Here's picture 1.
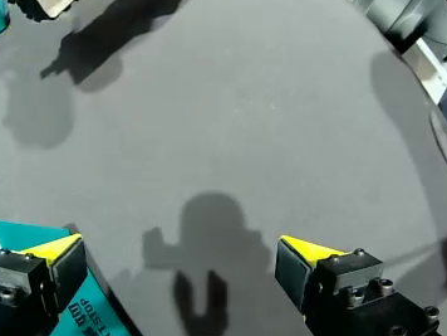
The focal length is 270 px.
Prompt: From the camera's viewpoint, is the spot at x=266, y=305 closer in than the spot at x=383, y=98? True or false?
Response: True.

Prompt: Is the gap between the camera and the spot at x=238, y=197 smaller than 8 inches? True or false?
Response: False.

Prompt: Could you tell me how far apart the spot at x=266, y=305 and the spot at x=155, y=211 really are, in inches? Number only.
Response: 6.7

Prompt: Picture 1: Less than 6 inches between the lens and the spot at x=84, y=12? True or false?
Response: False.

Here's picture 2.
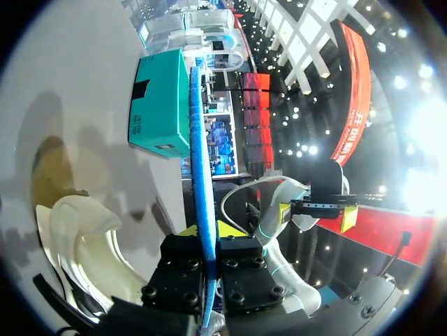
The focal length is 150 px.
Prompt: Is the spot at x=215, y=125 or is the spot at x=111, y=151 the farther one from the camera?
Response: spot at x=215, y=125

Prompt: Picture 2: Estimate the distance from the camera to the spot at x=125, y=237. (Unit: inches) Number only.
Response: 10.4

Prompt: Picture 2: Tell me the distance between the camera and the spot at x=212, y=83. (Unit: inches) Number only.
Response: 224.6

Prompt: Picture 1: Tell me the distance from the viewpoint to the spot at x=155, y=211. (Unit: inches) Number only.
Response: 11.3

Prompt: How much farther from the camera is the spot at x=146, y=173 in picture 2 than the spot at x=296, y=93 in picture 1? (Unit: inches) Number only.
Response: 3.6

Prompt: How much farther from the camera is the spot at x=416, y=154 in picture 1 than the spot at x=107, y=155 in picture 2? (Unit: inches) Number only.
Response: 4.3

